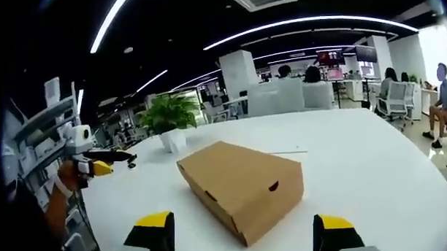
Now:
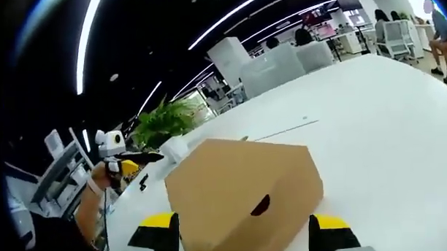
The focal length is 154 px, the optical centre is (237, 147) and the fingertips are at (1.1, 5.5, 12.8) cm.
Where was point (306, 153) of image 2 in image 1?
[299, 167]
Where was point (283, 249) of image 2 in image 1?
[274, 227]
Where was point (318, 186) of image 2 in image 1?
[301, 190]
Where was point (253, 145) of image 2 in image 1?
[259, 154]
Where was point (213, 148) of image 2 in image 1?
[225, 148]
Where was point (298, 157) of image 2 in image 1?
[294, 168]
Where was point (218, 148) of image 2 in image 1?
[230, 149]
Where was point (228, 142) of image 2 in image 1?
[239, 147]
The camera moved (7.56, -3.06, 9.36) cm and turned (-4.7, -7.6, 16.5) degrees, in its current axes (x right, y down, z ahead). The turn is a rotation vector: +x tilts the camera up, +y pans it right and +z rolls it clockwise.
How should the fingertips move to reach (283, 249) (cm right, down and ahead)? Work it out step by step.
Same point in image 1: (274, 227)
Lens distortion: too large to triangulate
Estimated depth ≈ 15.0 cm
Right of the camera ≈ 5.5 cm
Down from the camera ≈ 12.4 cm
From the fingertips = (right, down, depth) − fingertips = (5.5, 12.4, 15.0) − (1.1, 5.5, 12.8) = (4.4, 6.9, 2.2) cm
Between the fingers? no
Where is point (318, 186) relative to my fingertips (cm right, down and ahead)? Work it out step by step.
Same point in image 1: (301, 190)
Lens distortion: noticeable, but triangulation still works here
Without the rotation = (301, 190) rotated by (4.7, 7.6, -16.5) degrees = (334, 155)
Disparity in y = 155 − 186 = -31 px
Pixels from centre = 155 − 147 = 8 px
Depth = (focal length × move down − pixels from centre × move ahead) ÷ disparity = (154 × (-3.06) − 8 × 9.36) ÷ (-31) = (-471.24 − 74.88) ÷ (-31) = -546.12 ÷ (-31) = 17.6 cm
Right of the camera ≈ 10.4 cm
Down from the camera ≈ 5.0 cm
From the fingertips = (right, down, depth) − fingertips = (10.4, 5.0, 17.6) − (1.1, 5.5, 12.8) = (9.3, -0.5, 4.8) cm
Between the fingers? no
